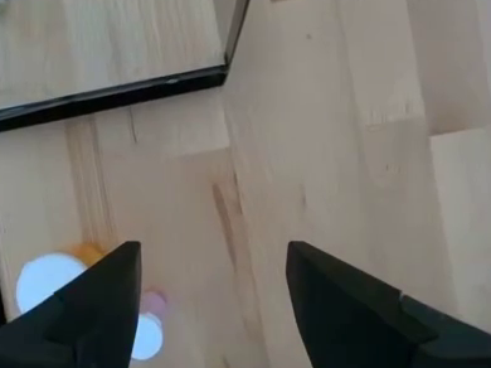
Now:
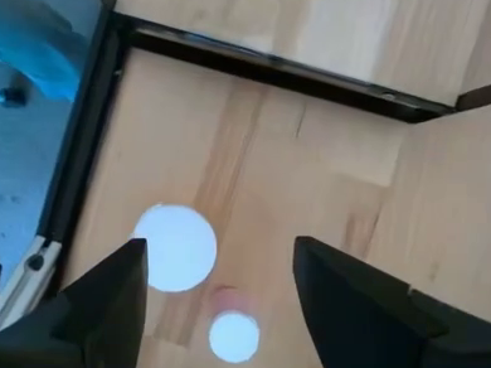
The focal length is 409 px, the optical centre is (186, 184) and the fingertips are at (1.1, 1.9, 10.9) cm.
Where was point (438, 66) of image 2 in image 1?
[195, 36]
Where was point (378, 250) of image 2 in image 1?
[248, 202]
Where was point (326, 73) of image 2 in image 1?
[111, 88]
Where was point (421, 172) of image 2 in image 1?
[249, 120]
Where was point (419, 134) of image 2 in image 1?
[232, 90]
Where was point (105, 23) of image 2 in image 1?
out of view
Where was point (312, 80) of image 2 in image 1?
[107, 96]
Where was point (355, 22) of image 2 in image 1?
[113, 34]
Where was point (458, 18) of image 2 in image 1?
out of view
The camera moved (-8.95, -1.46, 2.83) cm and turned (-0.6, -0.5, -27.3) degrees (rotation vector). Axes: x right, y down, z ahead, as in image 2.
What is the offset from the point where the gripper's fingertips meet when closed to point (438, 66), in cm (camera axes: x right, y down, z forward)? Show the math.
Match in image 1: (195, 36)
Lens distortion: small
With the camera's turn undone = (195, 36) rotated by (0.6, 0.5, 27.3) degrees = (267, 53)
Shift in x = 267 - 438 = -171 px
Pixels from centre = 267 - 186 = 81 px
Depth = (focal length * move right - pixels from centre * move ahead) / shift = (409 * (-8.95) - 81 * 2.83) / (-171) = (-3660.55 - 229.23) / (-171) = -3889.78 / (-171) = 22.7 cm
Right of the camera ≈ 14.2 cm
Down from the camera ≈ -6.7 cm
From the fingertips = (right, down, depth) - fingertips = (14.2, -6.7, 22.7) - (1.1, 1.9, 10.9) = (13.1, -8.6, 11.8) cm
Between the fingers? no
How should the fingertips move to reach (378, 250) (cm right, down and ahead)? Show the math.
Match in image 1: (248, 202)
Lens distortion: small
With the camera's turn undone = (248, 202) rotated by (0.6, 0.5, 27.3) degrees = (237, 225)
Shift in x = 237 - 378 = -141 px
Pixels from centre = 237 - 186 = 51 px
Depth = (focal length * move right - pixels from centre * move ahead) / shift = (409 * (-8.95) - 51 * 2.83) / (-141) = (-3660.55 - 144.33) / (-141) = -3804.88 / (-141) = 27.0 cm
Right of the camera = (x - centre x) * depth / focal length = (378 - 186) * 27.0 / 409 = 12.7 cm
Down from the camera = (y - centre y) * depth / focal length = (250 - 184) * 27.0 / 409 = 4.4 cm
From the fingertips = (right, down, depth) - fingertips = (12.7, 4.4, 27.0) - (1.1, 1.9, 10.9) = (11.6, 2.5, 16.1) cm
Between the fingers? no
